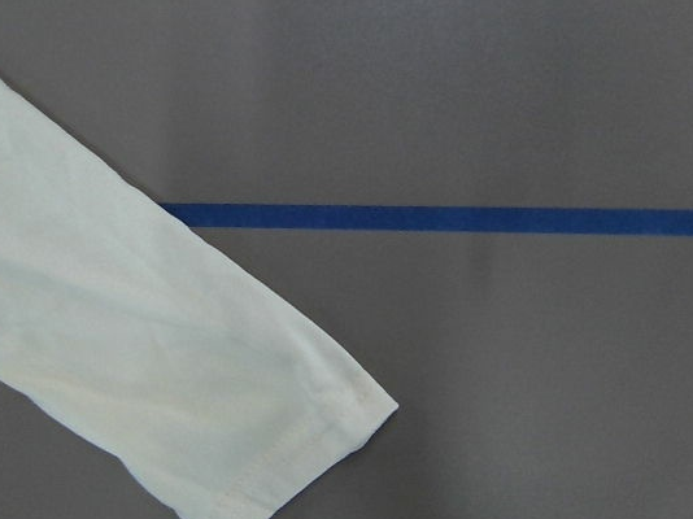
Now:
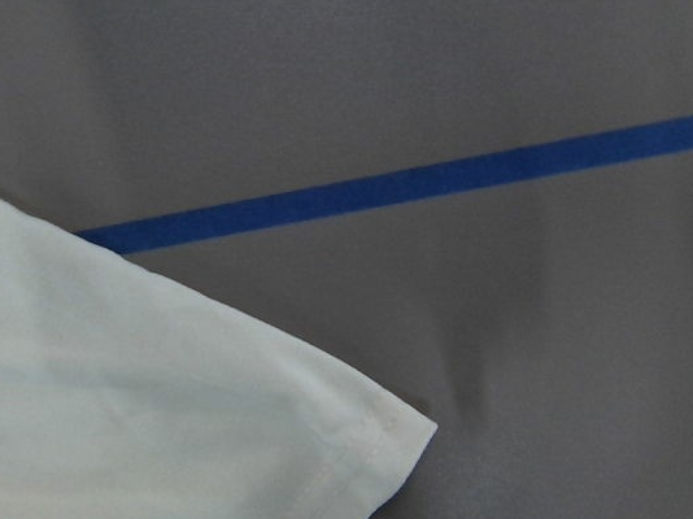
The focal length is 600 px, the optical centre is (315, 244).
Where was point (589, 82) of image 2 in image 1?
[567, 167]
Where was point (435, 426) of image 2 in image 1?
[396, 405]
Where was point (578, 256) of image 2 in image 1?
[533, 298]
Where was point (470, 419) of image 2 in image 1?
[425, 408]
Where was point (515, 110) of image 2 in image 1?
[506, 177]
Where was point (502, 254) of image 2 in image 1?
[475, 285]
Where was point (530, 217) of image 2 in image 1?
[501, 260]
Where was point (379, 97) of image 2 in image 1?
[404, 148]
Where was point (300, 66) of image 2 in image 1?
[349, 113]
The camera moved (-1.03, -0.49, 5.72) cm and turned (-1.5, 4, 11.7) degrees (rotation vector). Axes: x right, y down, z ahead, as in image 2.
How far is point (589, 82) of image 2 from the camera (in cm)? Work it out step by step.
Same point in image 1: (567, 167)
Lens distortion: small
Corrected for the turn = (567, 167) rotated by (1.5, -4, -11.7) degrees = (499, 109)
Shift in x = 499 − 589 = -90 px
Pixels from centre = 499 − 315 = 184 px
Depth = (focal length × move right − pixels from centre × move ahead) / shift = (600 × (-1.03) − 184 × 5.72) / (-90) = (-618 − 1052.48) / (-90) = -1670.48 / (-90) = 18.6 cm
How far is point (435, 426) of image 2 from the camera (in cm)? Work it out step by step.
Same point in image 1: (396, 405)
Lens distortion: small
Corrected for the turn = (396, 405) rotated by (1.5, -4, -11.7) degrees = (382, 372)
Shift in y = 372 − 426 = -54 px
Pixels from centre = 372 − 244 = 128 px
Depth = (focal length × move down − pixels from centre × move ahead) / shift = (600 × (-0.49) − 128 × 5.72) / (-54) = (-294 − 732.16) / (-54) = -1026.16 / (-54) = 19.0 cm
